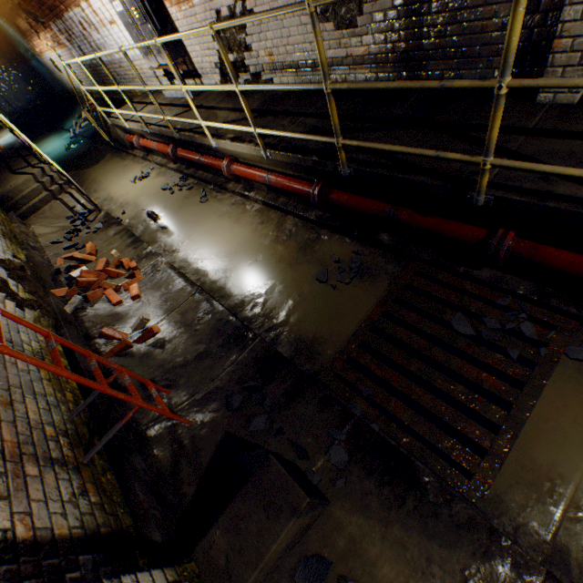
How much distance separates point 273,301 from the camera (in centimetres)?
348

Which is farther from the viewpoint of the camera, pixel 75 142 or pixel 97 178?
pixel 75 142

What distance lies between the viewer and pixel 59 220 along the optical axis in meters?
6.43

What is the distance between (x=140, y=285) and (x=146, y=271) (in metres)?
0.29

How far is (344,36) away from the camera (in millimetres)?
3361

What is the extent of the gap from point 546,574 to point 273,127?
469 centimetres

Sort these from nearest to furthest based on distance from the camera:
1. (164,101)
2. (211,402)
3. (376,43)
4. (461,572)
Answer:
(461,572)
(211,402)
(376,43)
(164,101)

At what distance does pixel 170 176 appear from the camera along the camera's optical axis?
6.57 m

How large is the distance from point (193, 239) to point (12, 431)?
3.52 m

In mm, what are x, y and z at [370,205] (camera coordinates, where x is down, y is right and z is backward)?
(-924, 846, -3129)

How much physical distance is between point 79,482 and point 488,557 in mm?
2461

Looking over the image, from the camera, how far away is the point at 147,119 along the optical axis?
244 inches

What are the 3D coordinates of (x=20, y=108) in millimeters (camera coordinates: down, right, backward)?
(-10133, -15035, -16172)

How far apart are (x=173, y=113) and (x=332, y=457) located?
21.7 ft

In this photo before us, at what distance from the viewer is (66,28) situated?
8.42m

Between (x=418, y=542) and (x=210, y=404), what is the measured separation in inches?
72.5

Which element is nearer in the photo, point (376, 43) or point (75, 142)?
point (376, 43)

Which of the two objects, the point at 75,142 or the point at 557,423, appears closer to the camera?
the point at 557,423

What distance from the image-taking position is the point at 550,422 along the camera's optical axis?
203 centimetres

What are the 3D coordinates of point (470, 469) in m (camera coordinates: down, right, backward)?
(1.22, 1.23, -2.00)

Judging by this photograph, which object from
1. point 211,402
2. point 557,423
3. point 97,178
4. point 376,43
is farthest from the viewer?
point 97,178

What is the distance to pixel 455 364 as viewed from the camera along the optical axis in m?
2.41

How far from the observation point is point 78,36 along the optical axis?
8.33 meters
